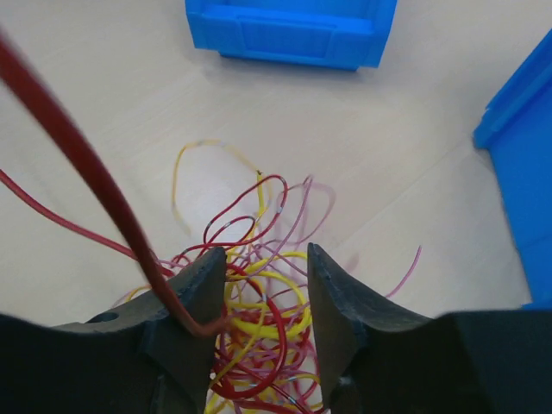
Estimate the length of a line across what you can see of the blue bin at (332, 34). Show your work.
Real span ≈ 15.0 cm
Opposite edges: (192, 34), (388, 34)
Span in pixels = 388 - 192 = 196 px
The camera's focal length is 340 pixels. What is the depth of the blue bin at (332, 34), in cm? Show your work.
Depth = focal length * real span / span in pixels = 340 * 15.0 / 196 = 26.0 cm
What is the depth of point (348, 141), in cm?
27.3
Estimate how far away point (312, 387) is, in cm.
20.1
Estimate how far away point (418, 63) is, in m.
0.31
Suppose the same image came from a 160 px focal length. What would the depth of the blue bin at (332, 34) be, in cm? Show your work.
Depth = focal length * real span / span in pixels = 160 * 15.0 / 196 = 12.2 cm
